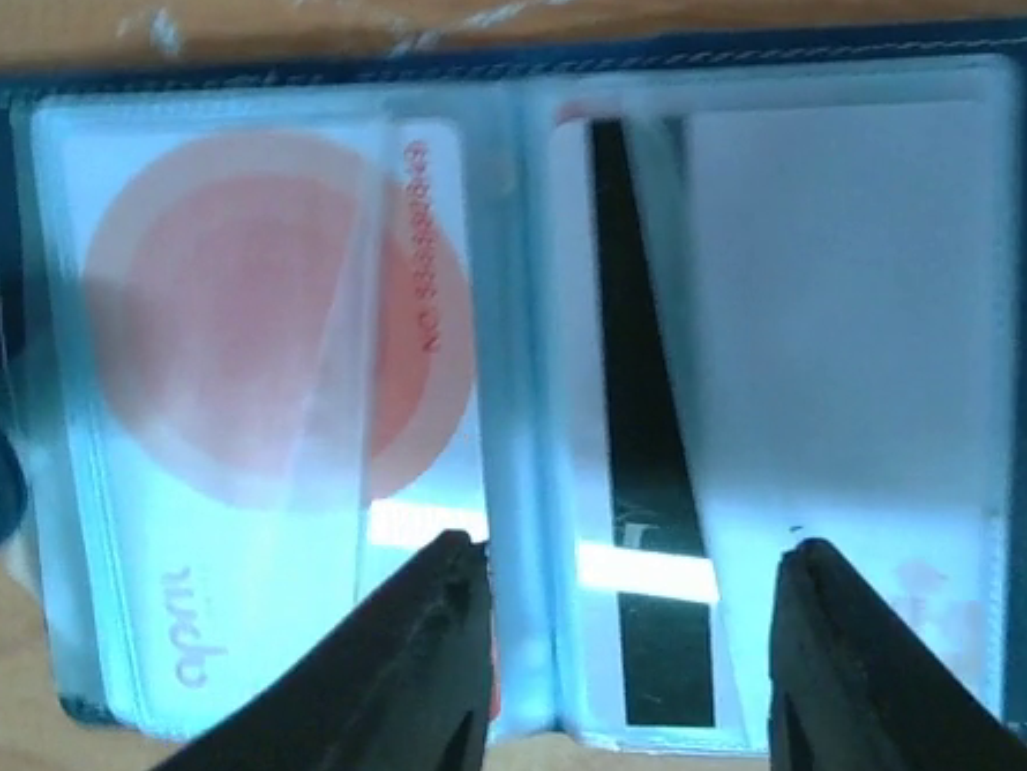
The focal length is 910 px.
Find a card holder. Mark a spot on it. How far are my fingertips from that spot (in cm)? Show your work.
Where the fingertips would meet: pixel (643, 571), depth ≈ 9.6 cm
Card holder: pixel (658, 312), depth ≈ 11.6 cm
Ahead = object depth - fingertip depth = 11.6 - 9.6 = 2.0 cm
Right of the fingertips ≈ 0.2 cm
Down from the fingertips ≈ -2.6 cm
Straight-line distance = sqrt(ahead^2 + right^2 + down^2) = sqrt(2.0^2 + 0.2^2 + (-2.6)^2) = 3.3 cm
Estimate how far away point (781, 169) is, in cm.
11.1
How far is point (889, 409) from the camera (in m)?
0.116
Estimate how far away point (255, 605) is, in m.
0.128
